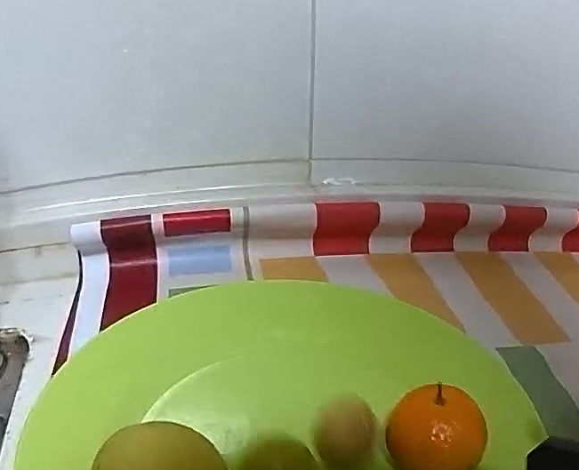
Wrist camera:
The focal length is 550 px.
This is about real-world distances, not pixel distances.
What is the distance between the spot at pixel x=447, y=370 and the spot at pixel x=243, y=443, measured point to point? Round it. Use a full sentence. The straight-line distance between the spot at pixel x=447, y=370 and the spot at pixel x=243, y=443 is 10cm.
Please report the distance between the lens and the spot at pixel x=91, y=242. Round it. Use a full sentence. Relative to the camera, the spot at pixel x=91, y=242 sits at a depth of 34cm.
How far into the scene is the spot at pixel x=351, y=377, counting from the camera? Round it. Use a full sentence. Seen from the camera, the spot at pixel x=351, y=377 lies at a depth of 25cm.
